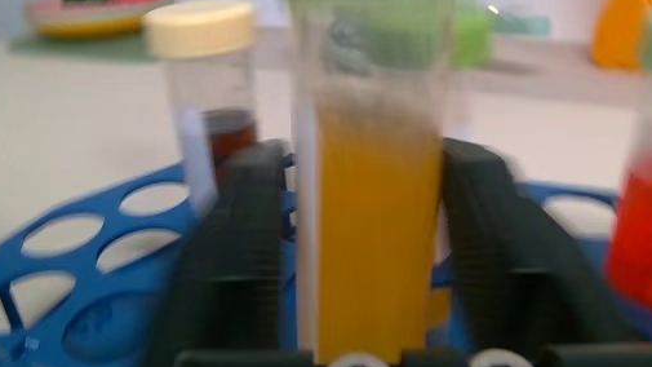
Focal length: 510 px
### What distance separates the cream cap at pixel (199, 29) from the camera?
I'd say 0.151 m.

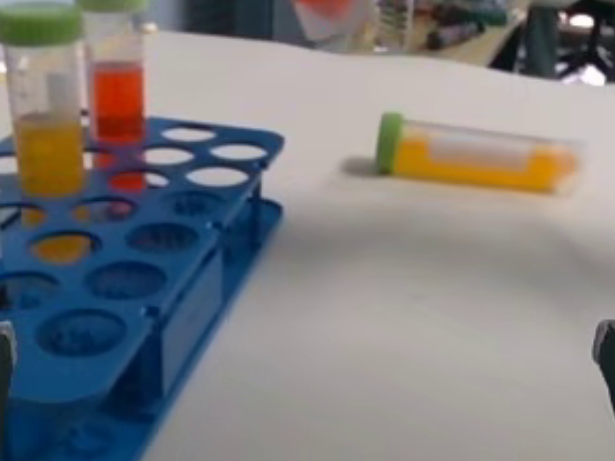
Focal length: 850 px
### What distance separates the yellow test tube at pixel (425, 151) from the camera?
I'd say 0.489 m.

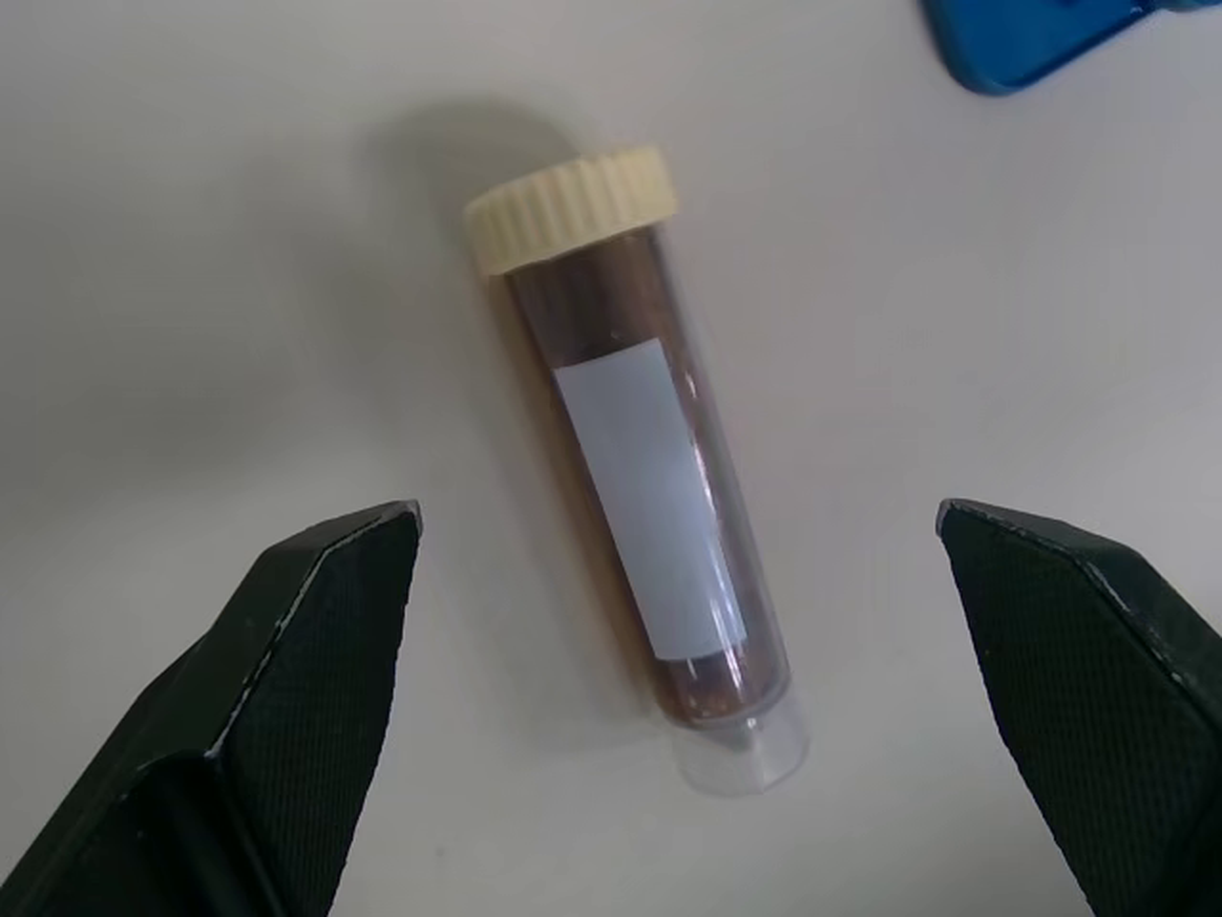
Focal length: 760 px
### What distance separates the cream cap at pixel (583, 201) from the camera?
I'd say 0.121 m.

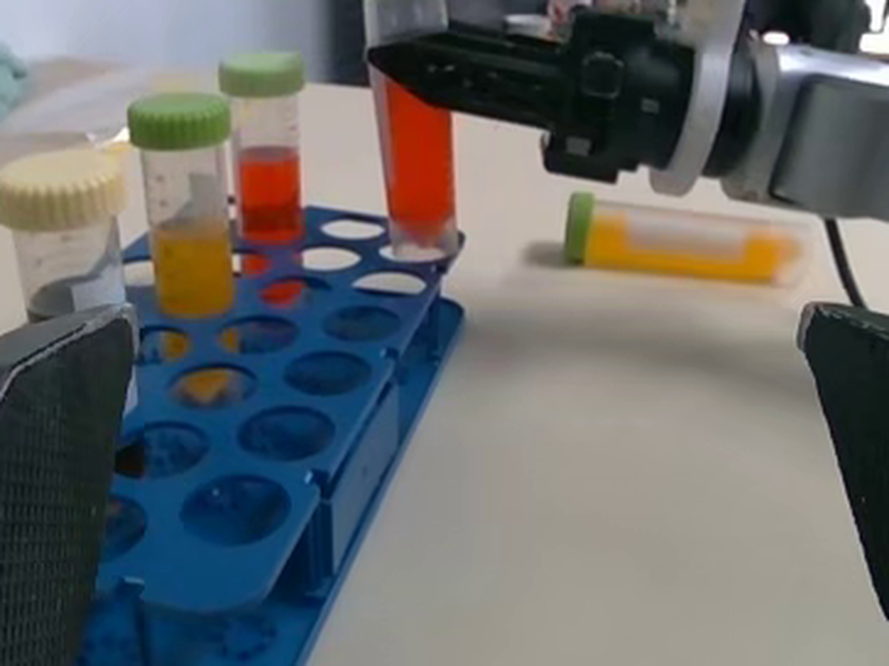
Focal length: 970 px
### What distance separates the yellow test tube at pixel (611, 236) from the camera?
I'd say 0.477 m.

